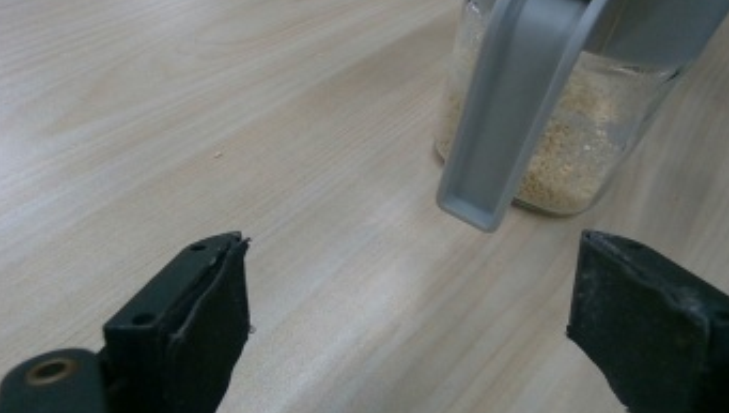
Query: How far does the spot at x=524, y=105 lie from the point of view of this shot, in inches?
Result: around 4.8in
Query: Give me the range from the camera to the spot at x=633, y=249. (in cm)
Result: around 8.4cm
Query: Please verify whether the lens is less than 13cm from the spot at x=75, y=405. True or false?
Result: true
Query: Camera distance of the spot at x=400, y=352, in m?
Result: around 0.141m
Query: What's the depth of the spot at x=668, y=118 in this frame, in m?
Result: around 0.234m
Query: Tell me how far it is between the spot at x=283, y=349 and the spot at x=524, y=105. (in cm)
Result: around 9.7cm
